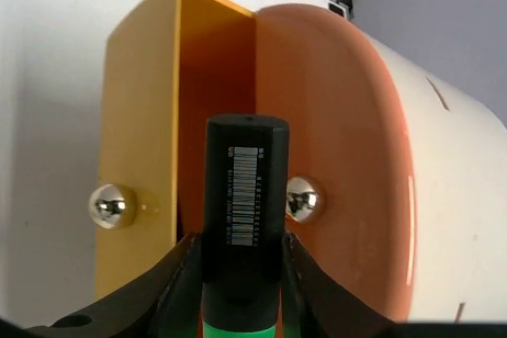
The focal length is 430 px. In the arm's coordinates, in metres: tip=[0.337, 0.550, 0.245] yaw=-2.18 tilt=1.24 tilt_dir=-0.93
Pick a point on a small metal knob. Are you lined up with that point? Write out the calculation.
Small metal knob: at (114, 206)
Spot straight below the gripper: (135, 256)
Offset right in the image ≈ -0.013 m
Offset up in the image ≈ 0.021 m
Image right, in the arm's axes = (cos(yaw), sin(yaw)) = (cos(-2.18), sin(-2.18)) = (-0.572, -0.820)
Image up, in the arm's axes = (-sin(yaw), cos(yaw)) = (0.820, -0.572)
Move = offset right * image right + offset up * image up = -0.013 * (-0.572, -0.820) + 0.021 * (0.820, -0.572) = (0.025, -0.001) m
Goal = tip + move = (0.337, 0.550) + (0.025, -0.001) = (0.362, 0.549) m
Length of the move = sqrt(0.025^2 + (-0.001)^2) = 0.025 m
Lined up (within 0.02 m)? 0.025 >= 0.02, so no
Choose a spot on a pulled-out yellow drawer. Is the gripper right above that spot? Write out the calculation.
Pulled-out yellow drawer: at (137, 112)
Spot straight below the gripper: (135, 256)
Offset right in the image ≈ -0.007 m
Offset up in the image ≈ 0.069 m
Image right, in the arm's axes = (cos(yaw), sin(yaw)) = (cos(-2.18), sin(-2.18)) = (-0.572, -0.820)
Image up, in the arm's axes = (-sin(yaw), cos(yaw)) = (0.820, -0.572)
Move = offset right * image right + offset up * image up = -0.007 * (-0.572, -0.820) + 0.069 * (0.820, -0.572) = (0.061, -0.034) m
Goal = tip + move = (0.337, 0.550) + (0.061, -0.034) = (0.398, 0.516) m
Length of the move = sqrt(0.061^2 + (-0.034)^2) = 0.070 m
Lined up (within 0.02 m)? 0.070 >= 0.02, so no
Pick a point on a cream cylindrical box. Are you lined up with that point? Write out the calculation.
Cream cylindrical box: at (474, 201)
Spot straight below the gripper: (135, 256)
Offset right in the image ≈ 0.115 m
Offset up in the image ≈ 0.027 m
Image right, in the arm's axes = (cos(yaw), sin(yaw)) = (cos(-2.18), sin(-2.18)) = (-0.572, -0.820)
Image up, in the arm's axes = (-sin(yaw), cos(yaw)) = (0.820, -0.572)
Move = offset right * image right + offset up * image up = 0.115 * (-0.572, -0.820) + 0.027 * (0.820, -0.572) = (-0.044, -0.110) m
Goal = tip + move = (0.337, 0.550) + (-0.044, -0.110) = (0.293, 0.440) m
Length of the move = sqrt((-0.044)^2 + (-0.110)^2) = 0.118 m
Lined up (within 0.02 m)? 0.118 >= 0.02, so no
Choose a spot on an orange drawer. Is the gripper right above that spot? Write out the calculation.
Orange drawer: at (342, 135)
Spot straight below the gripper: (135, 256)
Offset right in the image ≈ 0.044 m
Offset up in the image ≈ 0.048 m
Image right, in the arm's axes = (cos(yaw), sin(yaw)) = (cos(-2.18), sin(-2.18)) = (-0.572, -0.820)
Image up, in the arm's axes = (-sin(yaw), cos(yaw)) = (0.820, -0.572)
Move = offset right * image right + offset up * image up = 0.044 * (-0.572, -0.820) + 0.048 * (0.820, -0.572) = (0.014, -0.064) m
Goal = tip + move = (0.337, 0.550) + (0.014, -0.064) = (0.351, 0.486) m
Length of the move = sqrt(0.014^2 + (-0.064)^2) = 0.066 m
Lined up (within 0.02 m)? 0.066 >= 0.02, so no
